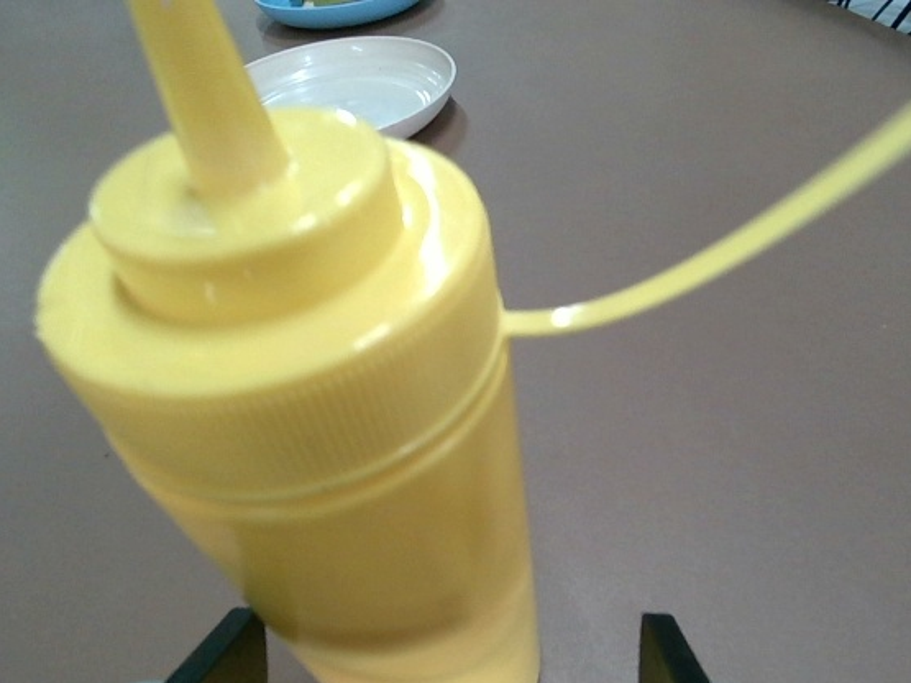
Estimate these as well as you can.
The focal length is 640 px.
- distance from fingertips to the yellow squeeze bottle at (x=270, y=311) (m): 0.114
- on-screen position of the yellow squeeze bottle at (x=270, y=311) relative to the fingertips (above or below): above
